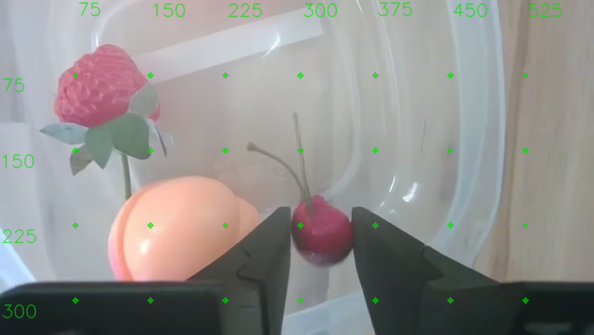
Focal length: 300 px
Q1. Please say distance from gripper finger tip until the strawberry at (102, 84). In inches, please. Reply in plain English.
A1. My estimate: 3.4 in.

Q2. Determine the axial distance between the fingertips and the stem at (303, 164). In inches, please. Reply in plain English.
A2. 1.2 in from the fingertips.

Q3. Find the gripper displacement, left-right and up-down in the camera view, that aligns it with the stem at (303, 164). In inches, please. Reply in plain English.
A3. I'd say 0.3 in left and 0.5 in up.

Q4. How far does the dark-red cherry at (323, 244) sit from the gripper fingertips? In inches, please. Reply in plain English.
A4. The gap is 0.6 in.

